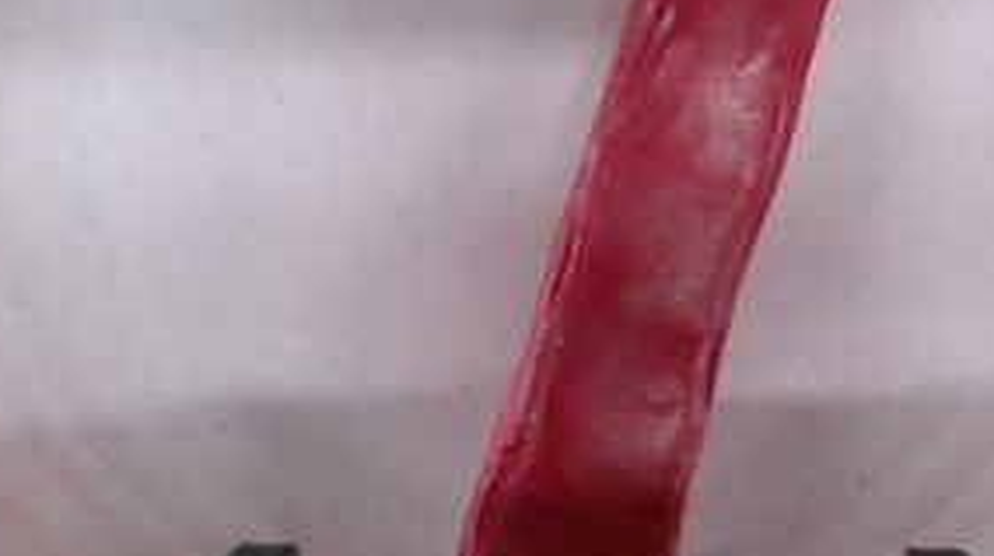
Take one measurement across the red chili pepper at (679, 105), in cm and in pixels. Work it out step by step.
Physical size ≈ 2.6 cm
Edges: (603, 80), (792, 142)
Size in pixels = √((792 − 603)² + (142 − 80)²) = 199 px
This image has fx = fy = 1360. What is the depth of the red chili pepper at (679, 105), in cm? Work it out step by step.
Distance from the camera = focal length × physical size ÷ size in pixels = 1360 × 2.6 ÷ 199 = 17.8 cm
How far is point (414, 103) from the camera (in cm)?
18.7
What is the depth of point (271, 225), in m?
0.189
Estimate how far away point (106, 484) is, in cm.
18.9
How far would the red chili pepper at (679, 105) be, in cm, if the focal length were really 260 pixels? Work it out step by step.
Distance from the camera = focal length × physical size ÷ size in pixels = 260 × 2.6 ÷ 199 = 3.4 cm
